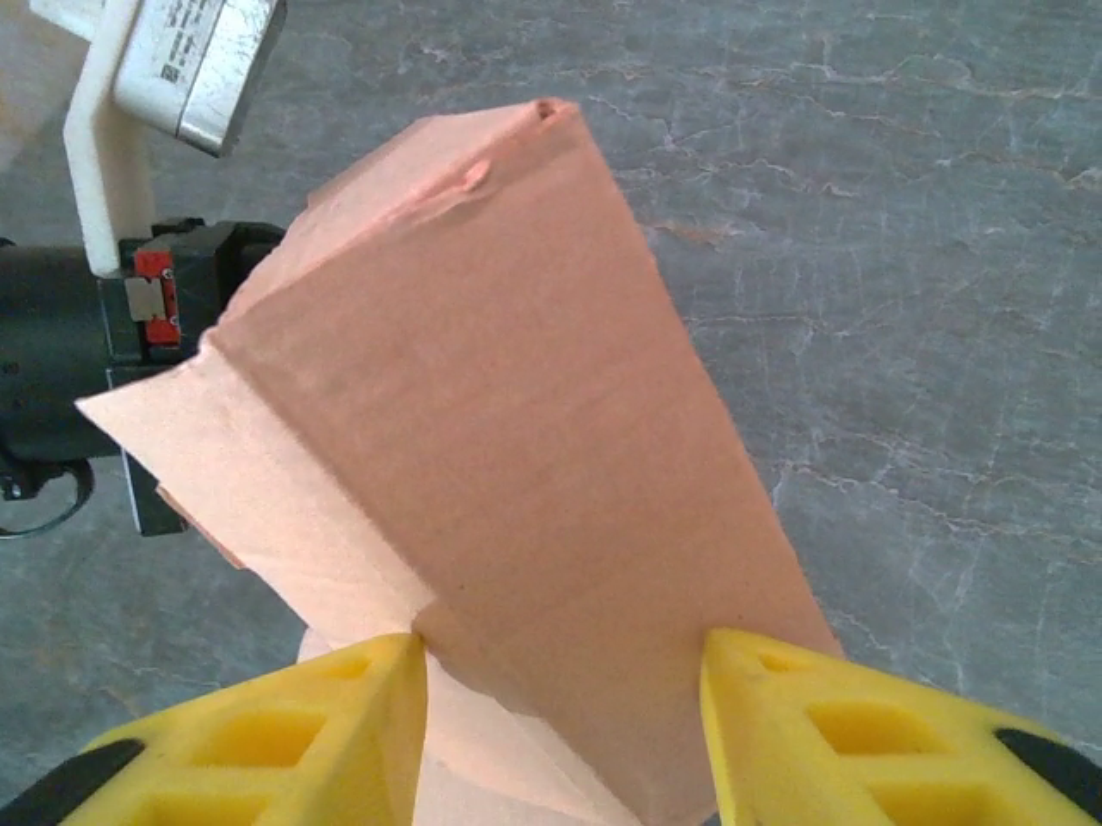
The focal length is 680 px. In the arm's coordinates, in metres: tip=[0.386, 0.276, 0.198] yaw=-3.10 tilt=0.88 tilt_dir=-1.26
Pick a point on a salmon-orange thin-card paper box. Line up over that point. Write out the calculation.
Salmon-orange thin-card paper box: at (450, 422)
Going straight down, the gripper lands at: (560, 660)
Error right in the picture ≈ -0.001 m
Error up in the picture ≈ 0.023 m
Picture right, in the arm's axes = (cos(yaw), sin(yaw)) = (cos(-3.10), sin(-3.10)) = (-0.999, -0.042)
Picture up, in the arm's axes = (-sin(yaw), cos(yaw)) = (0.042, -0.999)
Move = error right × picture right + error up × picture up = -0.001 × (-0.999, -0.042) + 0.023 × (0.042, -0.999) = (0.002, -0.023) m
Goal = tip + move = (0.386, 0.276) + (0.002, -0.023) = (0.388, 0.253) m
Distance to move = √(0.002² + (-0.023)²) = 0.023 m
Lined up before moving (within 0.02 m)? 0.023 ≥ 0.02, so no
